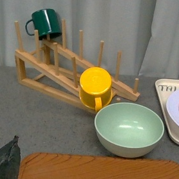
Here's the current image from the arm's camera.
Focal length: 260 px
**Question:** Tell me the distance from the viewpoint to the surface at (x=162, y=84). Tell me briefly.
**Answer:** I'd estimate 29.4 inches.

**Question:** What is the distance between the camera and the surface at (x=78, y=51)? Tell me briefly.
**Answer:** I'd estimate 30.7 inches.

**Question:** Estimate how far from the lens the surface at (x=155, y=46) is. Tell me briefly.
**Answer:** The depth is 28.8 inches.

